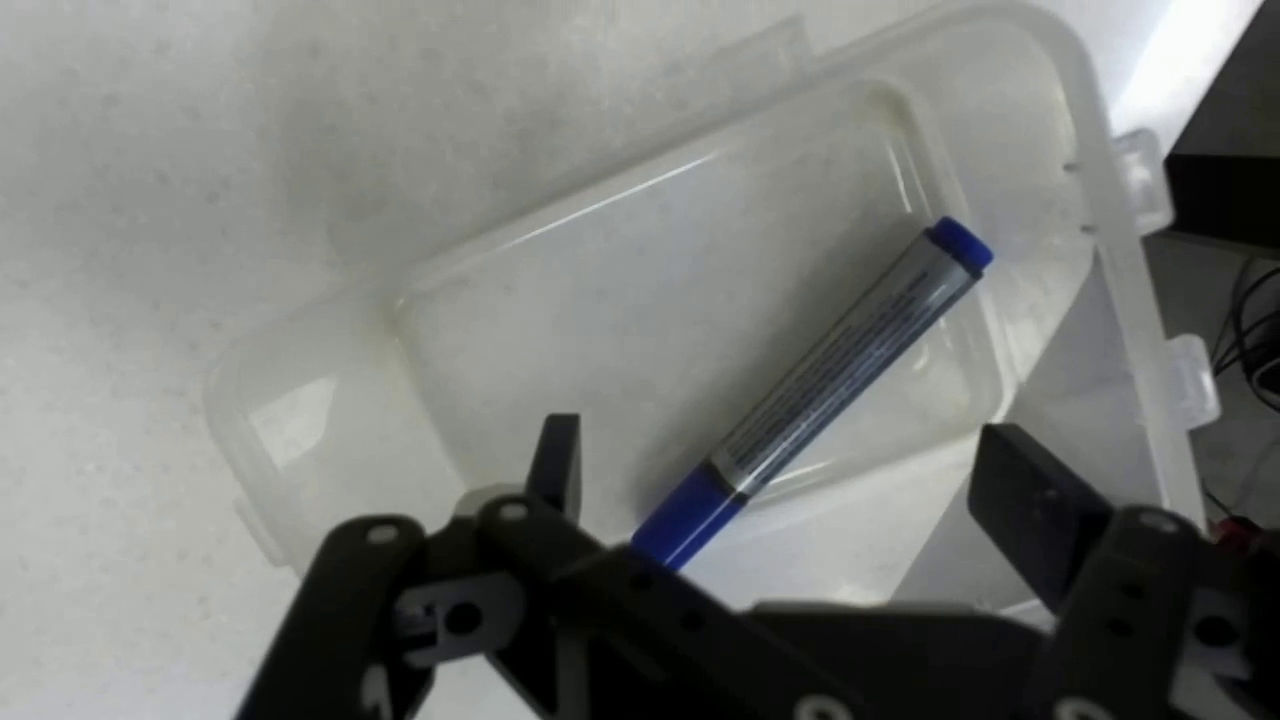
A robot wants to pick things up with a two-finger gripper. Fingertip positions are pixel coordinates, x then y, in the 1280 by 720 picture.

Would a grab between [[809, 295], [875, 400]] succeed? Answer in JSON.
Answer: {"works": true}

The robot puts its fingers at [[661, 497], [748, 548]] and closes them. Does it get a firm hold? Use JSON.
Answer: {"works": false, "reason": "off_balance"}

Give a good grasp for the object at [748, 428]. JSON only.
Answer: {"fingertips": [[745, 354], [852, 438]]}

